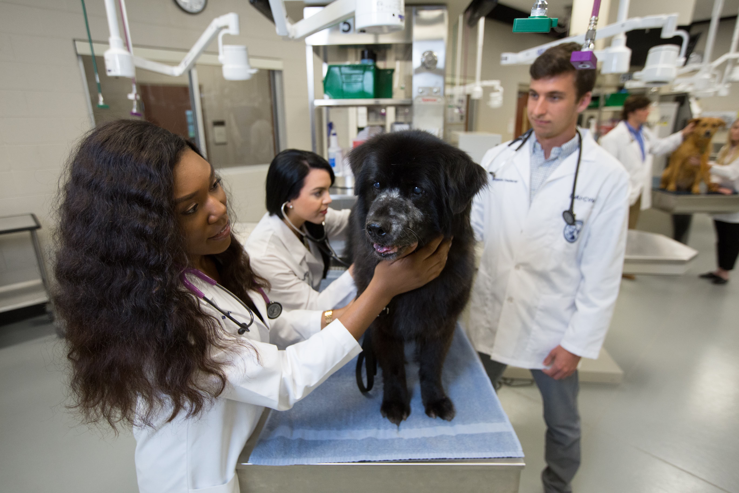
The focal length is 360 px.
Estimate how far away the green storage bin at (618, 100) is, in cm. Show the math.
Endpoints: (606, 95), (629, 95)
Physical size ≈ 35.0 cm
Size in pixels = 629 − 606 = 23 px
Depth = focal length × physical size / size in pixels = 360 × 35.0 / 23 = 547.8 cm
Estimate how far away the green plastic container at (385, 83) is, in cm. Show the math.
Endpoints: (385, 68), (383, 98)
Physical size ≈ 21.0 cm
Size in pixels = √((385 − 383)² + (98 − 68)²) = 30 px
Depth = focal length × physical size / size in pixels = 360 × 21.0 / 30 = 252.0 cm
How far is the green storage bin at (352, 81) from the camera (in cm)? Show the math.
Endpoints: (323, 81), (375, 80)
Physical size ≈ 35.9 cm
Size in pixels = √((375 − 323)² + (81 − 80)²) = 52 px
Depth = focal length × physical size / size in pixels = 360 × 35.9 / 52 = 248.5 cm
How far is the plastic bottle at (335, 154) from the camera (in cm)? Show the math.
Endpoints: (333, 126), (336, 176)
Physical size ≈ 39.0 cm
Size in pixels = √((336 − 333)² + (176 − 126)²) = 50 px
Depth = focal length × physical size / size in pixels = 360 × 39.0 / 50 = 280.8 cm
